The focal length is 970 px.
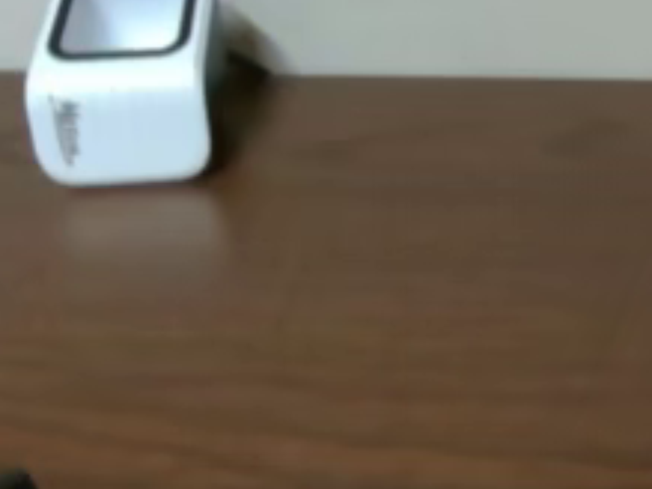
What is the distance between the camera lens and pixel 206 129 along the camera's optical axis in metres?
0.513

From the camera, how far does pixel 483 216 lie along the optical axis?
1.534 ft

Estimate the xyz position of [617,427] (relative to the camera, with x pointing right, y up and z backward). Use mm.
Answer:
(104, -66, -334)

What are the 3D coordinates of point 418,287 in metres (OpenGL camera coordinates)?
(0.041, -0.019, -0.423)

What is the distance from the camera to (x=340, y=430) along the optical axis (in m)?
0.355

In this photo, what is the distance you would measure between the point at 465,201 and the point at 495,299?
84 millimetres

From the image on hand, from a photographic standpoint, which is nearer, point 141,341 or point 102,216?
point 141,341

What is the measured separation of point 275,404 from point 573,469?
0.113 meters

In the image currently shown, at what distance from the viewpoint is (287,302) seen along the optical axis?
42.7 centimetres

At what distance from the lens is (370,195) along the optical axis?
1.631ft

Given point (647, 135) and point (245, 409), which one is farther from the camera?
point (647, 135)

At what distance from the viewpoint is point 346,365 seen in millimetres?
386

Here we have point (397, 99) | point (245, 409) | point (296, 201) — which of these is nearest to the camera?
point (245, 409)

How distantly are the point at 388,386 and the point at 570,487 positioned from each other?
84mm

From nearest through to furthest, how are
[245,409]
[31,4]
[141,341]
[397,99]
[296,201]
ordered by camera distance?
[245,409]
[141,341]
[296,201]
[397,99]
[31,4]

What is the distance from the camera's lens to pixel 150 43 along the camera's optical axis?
52.1 cm

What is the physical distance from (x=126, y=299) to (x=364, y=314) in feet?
0.343

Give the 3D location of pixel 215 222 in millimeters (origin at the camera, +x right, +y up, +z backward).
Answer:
(-50, 11, -491)

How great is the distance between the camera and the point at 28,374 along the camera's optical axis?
1.340ft

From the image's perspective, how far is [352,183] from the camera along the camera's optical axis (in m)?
0.508

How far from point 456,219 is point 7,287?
20.2cm

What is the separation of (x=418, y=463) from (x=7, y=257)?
239 mm
